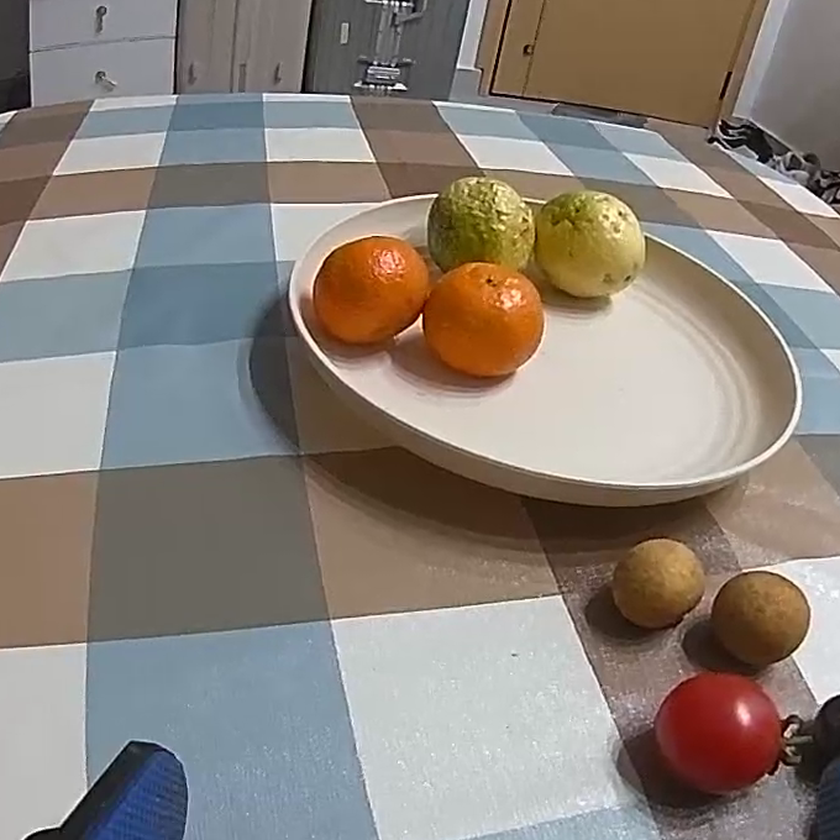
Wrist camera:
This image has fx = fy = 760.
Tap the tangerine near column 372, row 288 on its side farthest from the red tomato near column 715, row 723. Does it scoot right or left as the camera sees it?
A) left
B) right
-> B) right
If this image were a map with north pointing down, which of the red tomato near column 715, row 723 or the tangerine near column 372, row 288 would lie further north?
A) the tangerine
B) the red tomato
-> B) the red tomato
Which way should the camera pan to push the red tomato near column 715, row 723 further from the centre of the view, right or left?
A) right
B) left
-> B) left
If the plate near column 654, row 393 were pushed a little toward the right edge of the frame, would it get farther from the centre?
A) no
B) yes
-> B) yes
